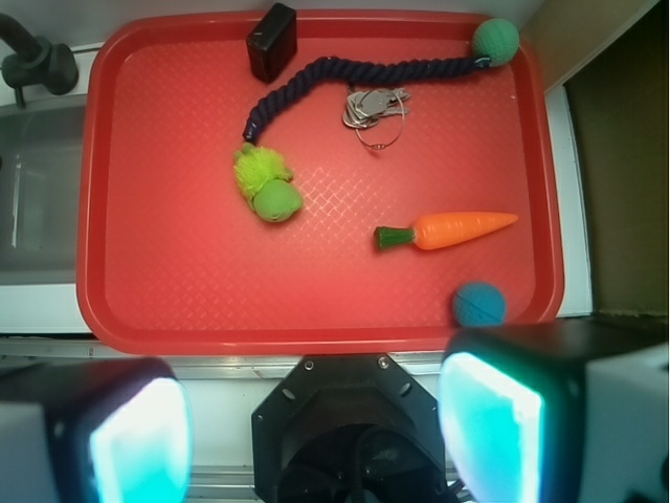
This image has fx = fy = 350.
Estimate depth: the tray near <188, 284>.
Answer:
roughly 11.5 in
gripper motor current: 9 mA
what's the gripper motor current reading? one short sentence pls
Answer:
The gripper motor current is 9 mA.
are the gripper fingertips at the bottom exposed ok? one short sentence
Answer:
No, they glow cyan-white and look blown out.
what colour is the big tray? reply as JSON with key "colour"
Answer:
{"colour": "red"}
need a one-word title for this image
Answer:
Assortment
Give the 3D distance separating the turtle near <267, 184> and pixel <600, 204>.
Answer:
roughly 11.7 in
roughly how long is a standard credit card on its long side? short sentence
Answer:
A standard credit card is about 8.6 cm long.
